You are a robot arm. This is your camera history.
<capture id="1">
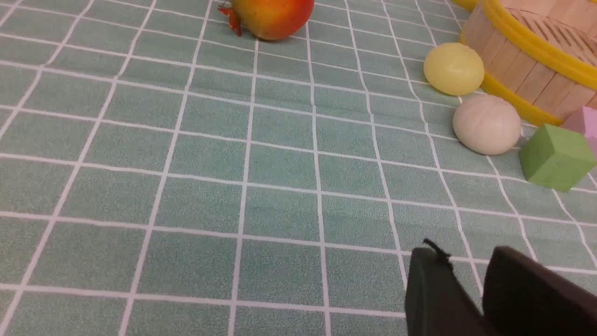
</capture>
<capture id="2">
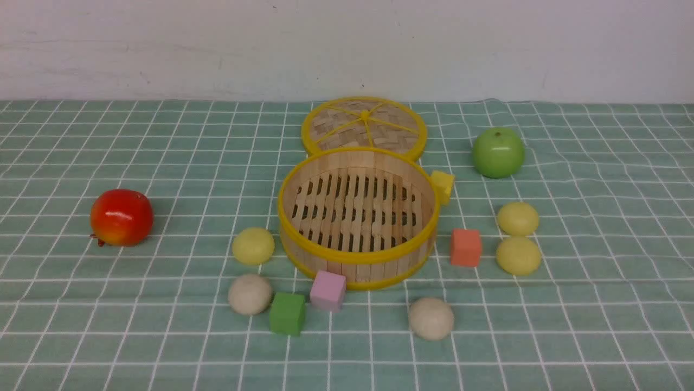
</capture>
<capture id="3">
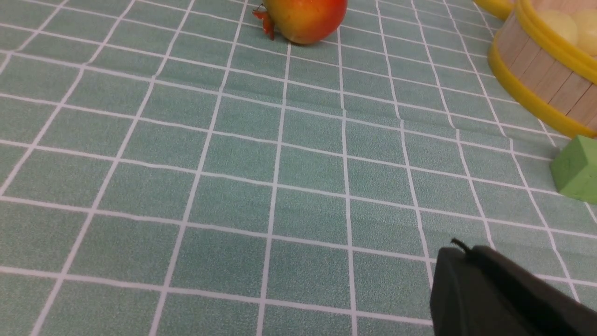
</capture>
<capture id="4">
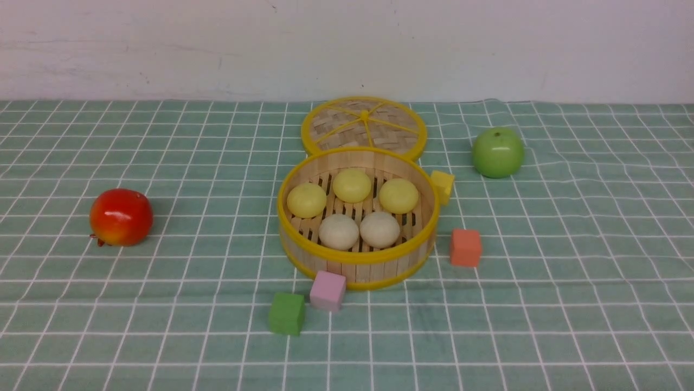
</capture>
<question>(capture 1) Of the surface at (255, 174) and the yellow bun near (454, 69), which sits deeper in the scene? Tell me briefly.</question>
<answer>The yellow bun near (454, 69).</answer>
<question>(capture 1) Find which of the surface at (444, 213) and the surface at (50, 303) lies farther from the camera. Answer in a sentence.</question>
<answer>My answer is the surface at (444, 213).</answer>
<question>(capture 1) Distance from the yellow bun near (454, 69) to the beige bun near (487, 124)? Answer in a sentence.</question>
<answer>They're about 7.1 cm apart.</answer>
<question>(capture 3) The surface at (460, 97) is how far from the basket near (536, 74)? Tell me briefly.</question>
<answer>Best guess: 7.3 cm.</answer>
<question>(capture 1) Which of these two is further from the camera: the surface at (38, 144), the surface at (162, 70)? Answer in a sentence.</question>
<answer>The surface at (162, 70) is the farther one.</answer>
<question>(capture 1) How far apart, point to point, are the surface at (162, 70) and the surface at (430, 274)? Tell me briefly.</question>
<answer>roughly 26.9 cm</answer>
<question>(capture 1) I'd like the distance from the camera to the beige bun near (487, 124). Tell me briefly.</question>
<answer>Estimated at 32.1 cm.</answer>
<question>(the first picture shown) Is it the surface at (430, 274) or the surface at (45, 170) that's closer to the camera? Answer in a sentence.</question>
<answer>The surface at (430, 274) is closer.</answer>
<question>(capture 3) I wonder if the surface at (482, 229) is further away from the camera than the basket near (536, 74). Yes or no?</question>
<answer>No</answer>
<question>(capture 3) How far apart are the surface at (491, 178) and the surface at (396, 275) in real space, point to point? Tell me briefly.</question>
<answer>Just about 12.7 cm.</answer>
